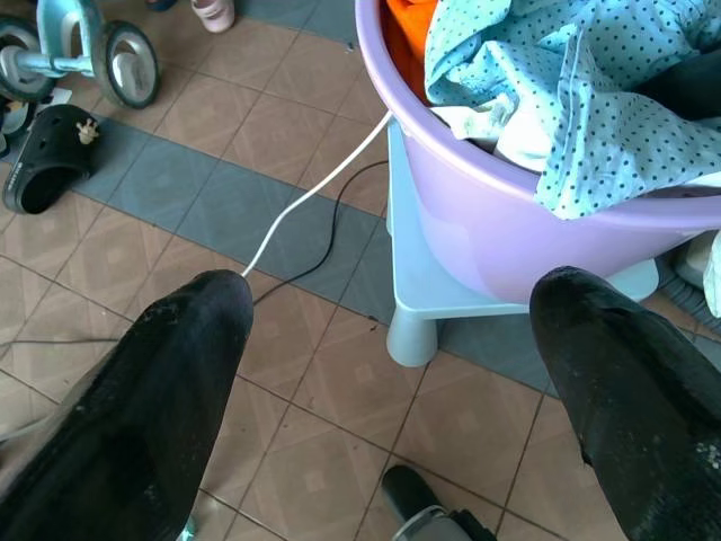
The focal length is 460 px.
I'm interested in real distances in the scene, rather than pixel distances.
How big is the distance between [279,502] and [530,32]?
77.1cm

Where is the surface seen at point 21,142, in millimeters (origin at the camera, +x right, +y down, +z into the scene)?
(-773, -282, 1028)

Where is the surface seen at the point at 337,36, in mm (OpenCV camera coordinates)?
(-60, -514, 1016)

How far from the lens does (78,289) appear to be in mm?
916

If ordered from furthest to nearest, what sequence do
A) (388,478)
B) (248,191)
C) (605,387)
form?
(248,191) → (388,478) → (605,387)

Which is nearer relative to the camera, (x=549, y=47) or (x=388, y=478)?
(x=549, y=47)

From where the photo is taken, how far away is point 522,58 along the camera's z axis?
21.8cm

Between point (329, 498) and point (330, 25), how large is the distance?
96.8 centimetres

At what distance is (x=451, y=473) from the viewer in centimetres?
74.3

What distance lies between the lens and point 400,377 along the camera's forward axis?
2.617 ft

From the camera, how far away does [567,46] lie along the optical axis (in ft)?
0.69

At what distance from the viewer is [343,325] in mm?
831

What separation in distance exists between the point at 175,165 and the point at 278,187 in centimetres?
24.0

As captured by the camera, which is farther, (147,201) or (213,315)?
(147,201)

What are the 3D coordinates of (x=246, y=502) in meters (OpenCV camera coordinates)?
(-0.200, 0.396, 0.769)

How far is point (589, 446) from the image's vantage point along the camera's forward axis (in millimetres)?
80

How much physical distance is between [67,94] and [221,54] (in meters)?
0.38

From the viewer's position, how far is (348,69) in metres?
0.99

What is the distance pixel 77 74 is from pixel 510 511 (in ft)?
4.21

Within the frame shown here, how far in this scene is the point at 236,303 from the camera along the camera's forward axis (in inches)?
3.71

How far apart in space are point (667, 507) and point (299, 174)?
0.91 meters

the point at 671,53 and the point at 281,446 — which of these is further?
the point at 281,446

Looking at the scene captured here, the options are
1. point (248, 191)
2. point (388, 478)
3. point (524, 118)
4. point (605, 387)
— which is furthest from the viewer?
point (248, 191)
